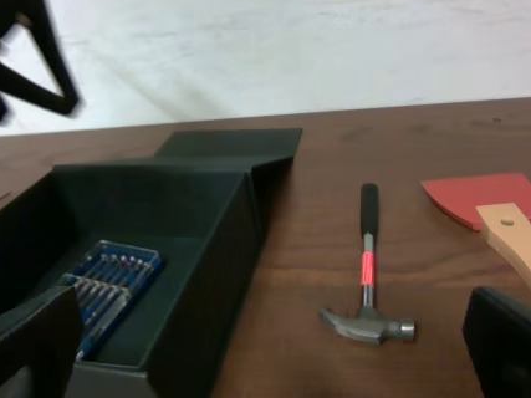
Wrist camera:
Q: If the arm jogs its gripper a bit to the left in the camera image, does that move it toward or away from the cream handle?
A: Away from.
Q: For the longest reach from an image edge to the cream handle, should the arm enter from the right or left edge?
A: Left.
